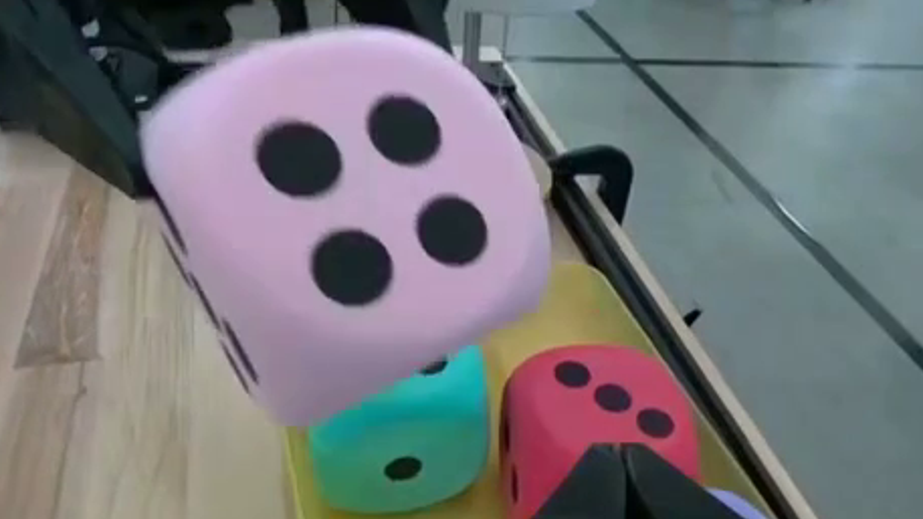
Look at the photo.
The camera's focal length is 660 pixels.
**If the photo were rotated 180 degrees, would the pink die at pixel (346, 184) be to the right or left of the red die at pixel (592, 394)?**
right

**To crop this photo so the red die at pixel (592, 394) stays in but the pink die at pixel (346, 184) is cut off, which side should I trim from, right or left?**
left

**In a depth image where larger numbers mean farther from the camera, which would have the smaller value, the cyan die at pixel (400, 447) or the pink die at pixel (346, 184)?**
the pink die

**With y pointing up, when moving the mouse from the pink die at pixel (346, 184) to the red die at pixel (592, 394), is the vertical offset negative or positive?**
negative

**Which is safer from a crop that removes the top part of the photo, the pink die at pixel (346, 184) or the cyan die at pixel (400, 447)?**
the cyan die

**Under the convention that brightness falls off with distance from the lens in a depth image, which object shows up more dimly, the red die at pixel (592, 394) or the pink die at pixel (346, 184)?**
the red die

